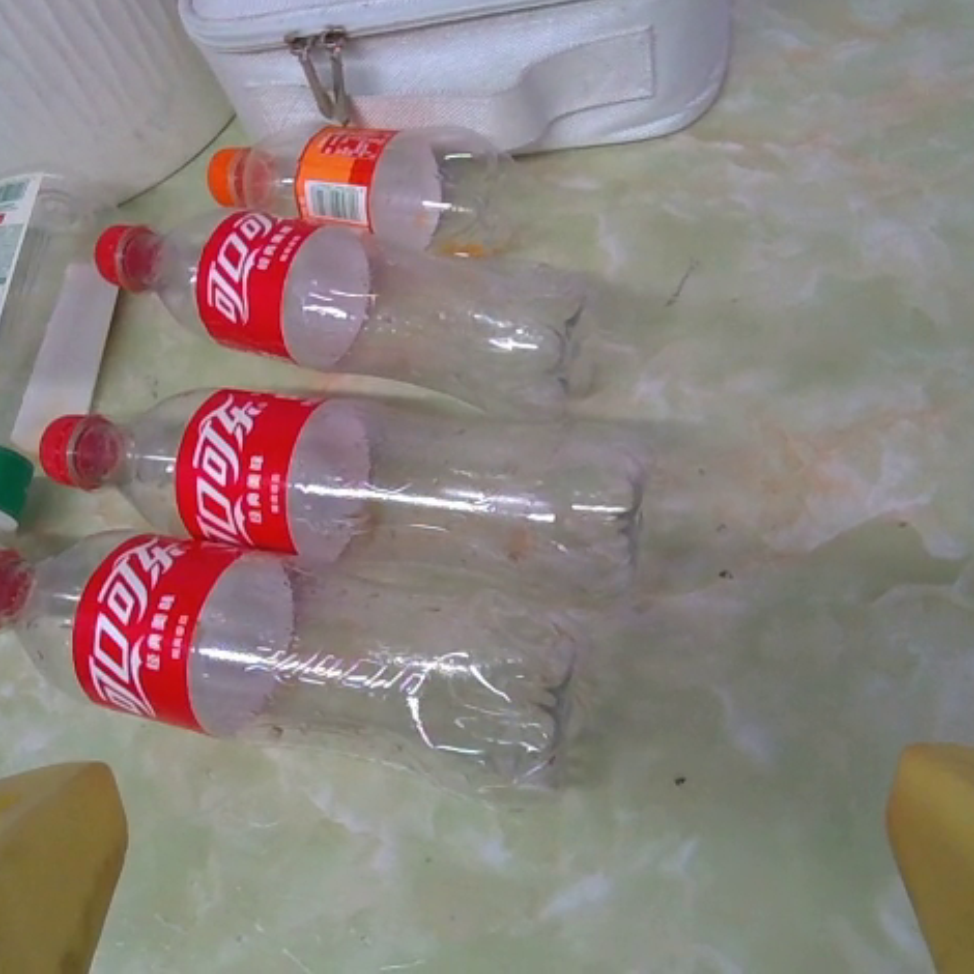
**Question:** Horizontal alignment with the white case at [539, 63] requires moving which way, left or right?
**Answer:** right

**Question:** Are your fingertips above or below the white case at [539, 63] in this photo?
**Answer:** below

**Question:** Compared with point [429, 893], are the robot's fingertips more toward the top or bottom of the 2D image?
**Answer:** top

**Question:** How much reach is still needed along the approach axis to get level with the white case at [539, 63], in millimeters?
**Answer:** 328 mm

